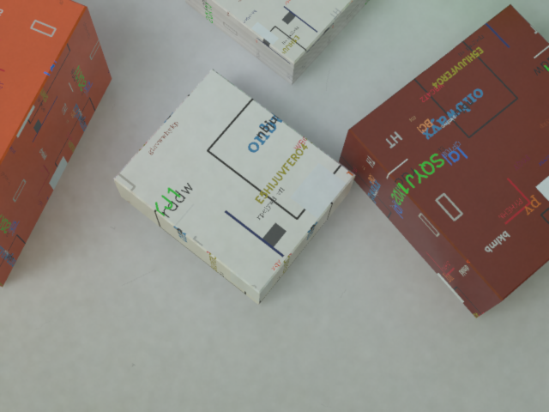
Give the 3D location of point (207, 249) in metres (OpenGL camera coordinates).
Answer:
(-0.031, -0.020, -0.404)

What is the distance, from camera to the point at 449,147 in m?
0.403

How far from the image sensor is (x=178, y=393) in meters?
0.414

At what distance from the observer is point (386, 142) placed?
1.322ft

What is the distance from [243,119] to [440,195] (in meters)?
0.100

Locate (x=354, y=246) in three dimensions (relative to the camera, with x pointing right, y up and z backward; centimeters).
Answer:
(4.0, -2.0, -43.7)

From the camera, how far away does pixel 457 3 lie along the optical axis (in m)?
0.477

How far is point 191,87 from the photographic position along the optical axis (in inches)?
18.04

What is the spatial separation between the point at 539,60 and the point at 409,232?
0.333 feet

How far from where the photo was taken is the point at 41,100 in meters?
0.379

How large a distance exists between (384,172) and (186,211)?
93 mm

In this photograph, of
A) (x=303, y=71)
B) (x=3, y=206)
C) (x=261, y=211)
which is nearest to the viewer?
(x=3, y=206)

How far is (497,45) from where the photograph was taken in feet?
1.374

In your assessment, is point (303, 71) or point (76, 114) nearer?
point (76, 114)

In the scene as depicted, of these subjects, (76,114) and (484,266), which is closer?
(484,266)

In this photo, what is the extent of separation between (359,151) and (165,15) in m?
0.137

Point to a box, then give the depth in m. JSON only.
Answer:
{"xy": [234, 184], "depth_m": 0.413}

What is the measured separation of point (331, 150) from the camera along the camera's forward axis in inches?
17.74
